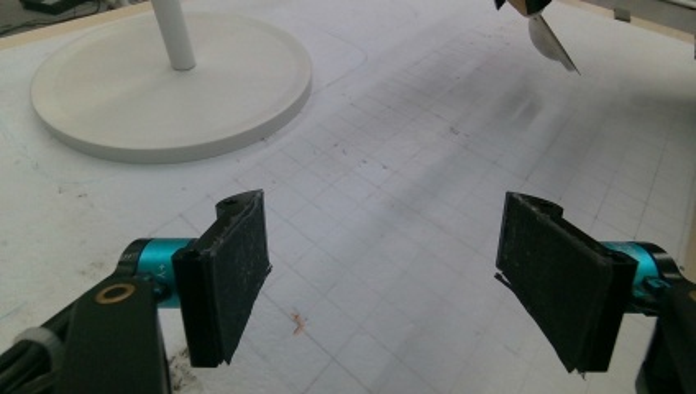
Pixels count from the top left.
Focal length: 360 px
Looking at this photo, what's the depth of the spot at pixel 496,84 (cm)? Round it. 33 cm.
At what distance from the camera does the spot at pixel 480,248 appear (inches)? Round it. 8 in.
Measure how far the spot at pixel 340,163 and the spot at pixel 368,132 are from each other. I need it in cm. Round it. 4 cm.
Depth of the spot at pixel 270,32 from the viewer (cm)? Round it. 34 cm.
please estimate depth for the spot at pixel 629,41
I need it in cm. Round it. 42 cm.
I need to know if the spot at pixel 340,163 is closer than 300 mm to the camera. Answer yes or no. Yes.
